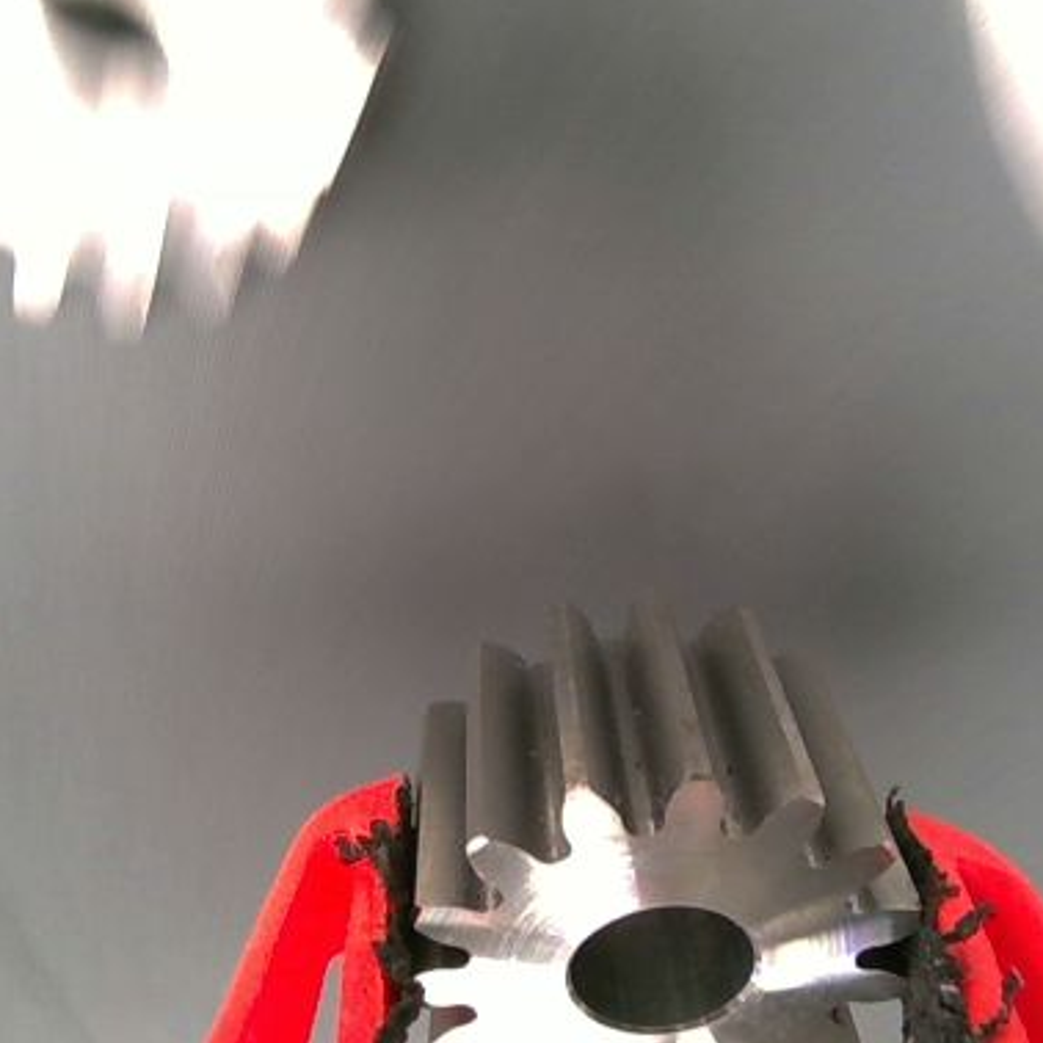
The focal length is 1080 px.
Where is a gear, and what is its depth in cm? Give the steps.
Pixel: (616, 760)
Edges: (420, 863), (900, 863)
Apparent size = 900 - 420 = 480 px
Real size ≈ 3.6 cm
Depth = focal length · real size / apparent size = 1080 · 3.6 / 480 = 8.1 cm
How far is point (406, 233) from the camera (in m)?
0.141
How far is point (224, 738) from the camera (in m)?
0.174
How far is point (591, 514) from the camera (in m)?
0.161
